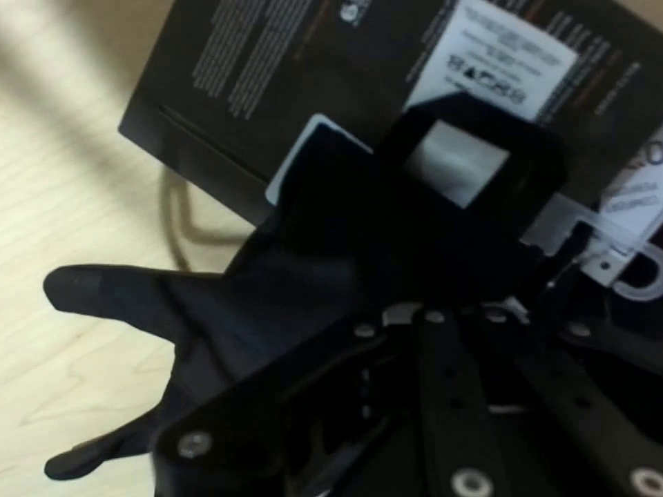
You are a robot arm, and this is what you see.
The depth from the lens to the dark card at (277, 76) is 16.8cm.
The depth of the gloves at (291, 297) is 17.8cm.
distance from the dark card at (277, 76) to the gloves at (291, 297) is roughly 7.5cm
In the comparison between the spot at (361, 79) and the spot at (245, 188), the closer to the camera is the spot at (361, 79).
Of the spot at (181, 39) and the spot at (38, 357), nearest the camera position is the spot at (181, 39).
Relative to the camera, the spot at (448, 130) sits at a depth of 14.9cm.
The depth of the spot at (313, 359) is 10.9cm.
